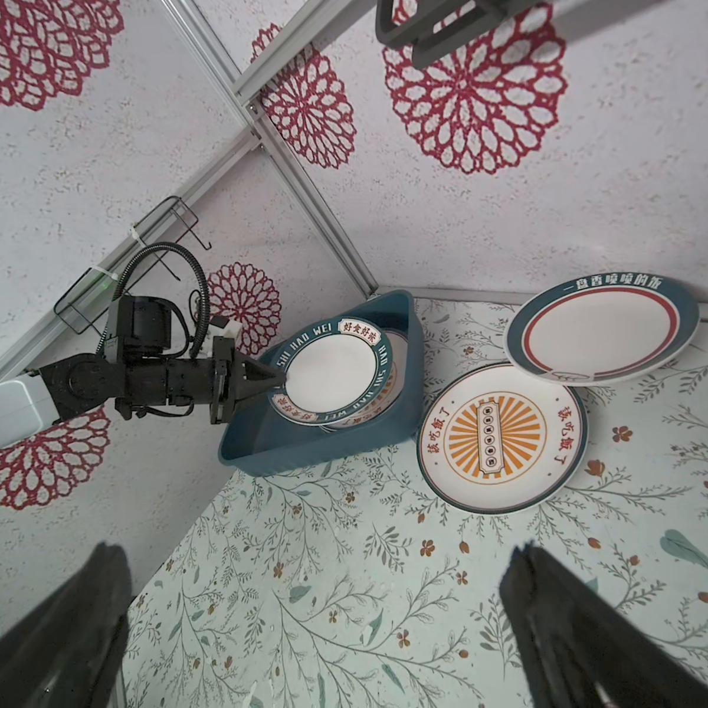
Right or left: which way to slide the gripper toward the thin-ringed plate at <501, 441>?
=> right
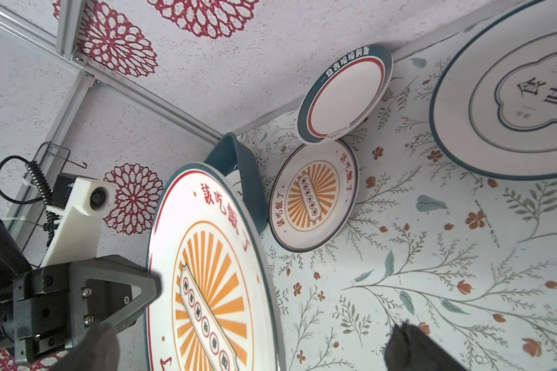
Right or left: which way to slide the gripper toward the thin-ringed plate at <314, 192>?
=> right
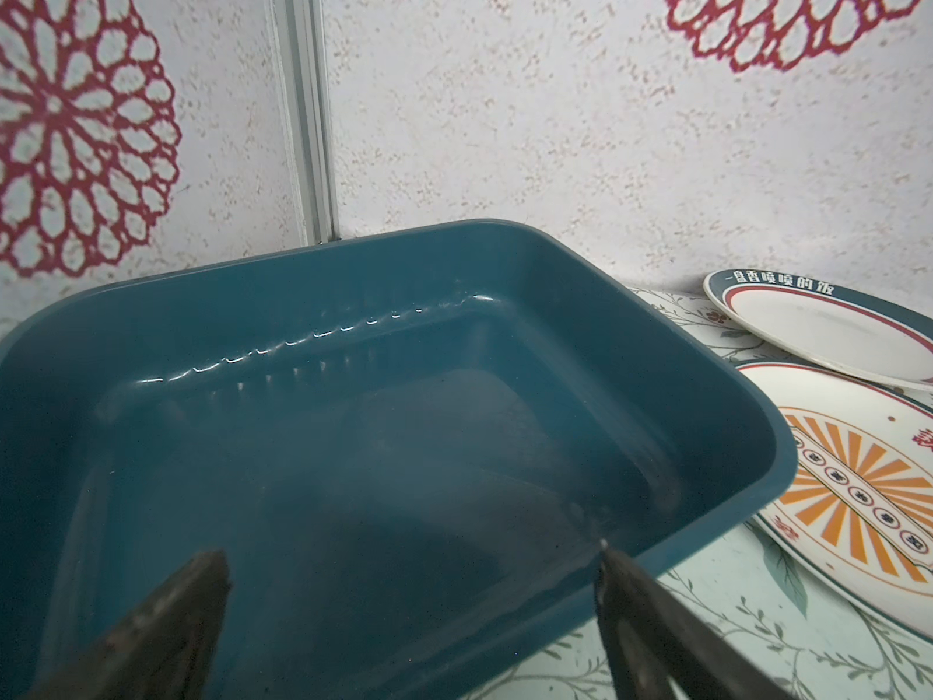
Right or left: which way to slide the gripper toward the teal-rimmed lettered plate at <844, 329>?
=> right
